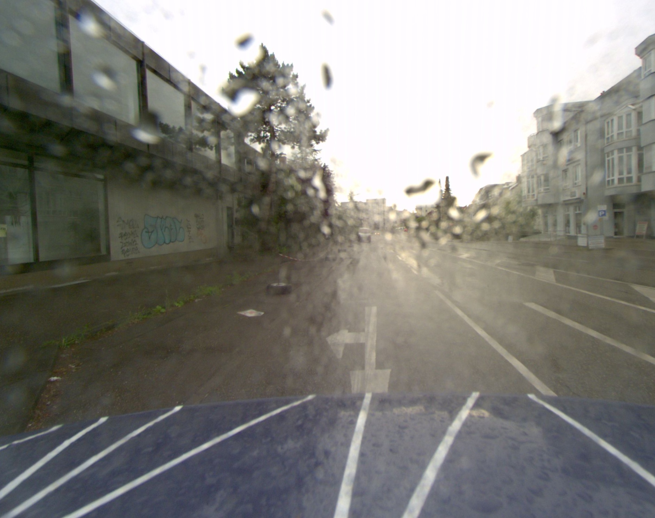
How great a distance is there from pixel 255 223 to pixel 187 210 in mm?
7140

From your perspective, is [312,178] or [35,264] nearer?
[35,264]

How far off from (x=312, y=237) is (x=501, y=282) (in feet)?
77.6

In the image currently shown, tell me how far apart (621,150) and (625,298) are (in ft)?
64.0

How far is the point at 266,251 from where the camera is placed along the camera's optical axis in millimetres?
20014

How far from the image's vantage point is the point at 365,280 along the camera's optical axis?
429 inches

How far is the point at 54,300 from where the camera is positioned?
26.5ft

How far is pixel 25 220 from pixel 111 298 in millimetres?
3037

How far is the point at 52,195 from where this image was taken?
1112 centimetres

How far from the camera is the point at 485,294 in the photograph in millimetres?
7449

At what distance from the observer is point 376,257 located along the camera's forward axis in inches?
749

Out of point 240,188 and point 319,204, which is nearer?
point 240,188

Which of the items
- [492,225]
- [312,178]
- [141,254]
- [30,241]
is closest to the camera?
[30,241]

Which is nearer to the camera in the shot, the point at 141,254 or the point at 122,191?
the point at 122,191

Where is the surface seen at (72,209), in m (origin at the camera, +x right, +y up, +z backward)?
(-8.36, 1.73, -11.82)

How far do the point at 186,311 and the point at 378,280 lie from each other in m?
5.70

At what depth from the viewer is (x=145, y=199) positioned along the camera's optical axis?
1265 cm

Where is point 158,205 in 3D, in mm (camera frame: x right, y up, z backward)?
(-6453, 2149, -13377)

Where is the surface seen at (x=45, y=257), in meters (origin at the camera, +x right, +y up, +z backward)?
(-8.45, 0.13, -11.03)

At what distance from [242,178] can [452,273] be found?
1232cm

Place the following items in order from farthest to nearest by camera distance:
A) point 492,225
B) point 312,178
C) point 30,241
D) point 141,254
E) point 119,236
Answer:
point 492,225 → point 312,178 → point 141,254 → point 119,236 → point 30,241

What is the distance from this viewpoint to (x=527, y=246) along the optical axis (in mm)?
22827

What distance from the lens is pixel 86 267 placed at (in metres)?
10.3
